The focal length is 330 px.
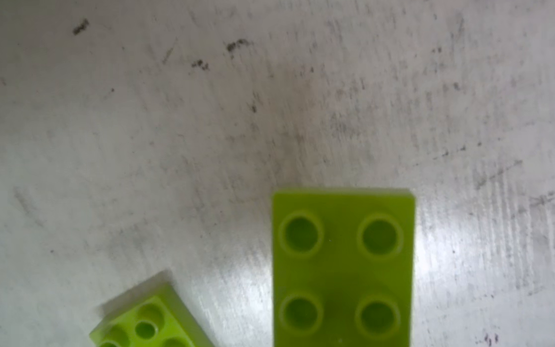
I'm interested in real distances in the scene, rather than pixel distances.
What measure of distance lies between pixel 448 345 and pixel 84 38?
0.579ft

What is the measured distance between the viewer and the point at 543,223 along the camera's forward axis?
11.7cm

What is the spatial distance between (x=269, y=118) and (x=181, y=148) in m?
0.03

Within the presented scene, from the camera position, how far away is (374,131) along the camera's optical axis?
0.388ft

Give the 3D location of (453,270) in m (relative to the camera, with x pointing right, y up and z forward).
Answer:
(0.073, -0.037, 0.125)

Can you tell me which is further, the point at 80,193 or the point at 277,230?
the point at 80,193

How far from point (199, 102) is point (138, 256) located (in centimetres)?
6.1

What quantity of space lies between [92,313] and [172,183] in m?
0.06

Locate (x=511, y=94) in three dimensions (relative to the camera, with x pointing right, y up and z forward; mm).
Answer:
(85, 27, 109)

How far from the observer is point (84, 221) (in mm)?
139

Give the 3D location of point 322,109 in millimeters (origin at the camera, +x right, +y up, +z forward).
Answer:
(17, 21, 119)

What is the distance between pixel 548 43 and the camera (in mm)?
104

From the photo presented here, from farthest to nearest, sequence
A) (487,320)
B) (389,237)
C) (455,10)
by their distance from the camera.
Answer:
(487,320)
(455,10)
(389,237)

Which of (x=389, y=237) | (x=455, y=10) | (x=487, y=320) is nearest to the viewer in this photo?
(x=389, y=237)

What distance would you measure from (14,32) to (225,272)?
0.10 metres

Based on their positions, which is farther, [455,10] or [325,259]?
[455,10]

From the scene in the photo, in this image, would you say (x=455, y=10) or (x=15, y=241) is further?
(x=15, y=241)

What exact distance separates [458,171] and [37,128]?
0.15m

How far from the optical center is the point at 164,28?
12.1cm

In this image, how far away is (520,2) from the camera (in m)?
0.10

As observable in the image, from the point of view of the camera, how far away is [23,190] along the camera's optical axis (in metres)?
0.14

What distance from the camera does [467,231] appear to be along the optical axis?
0.398ft

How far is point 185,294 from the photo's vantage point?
0.14 meters
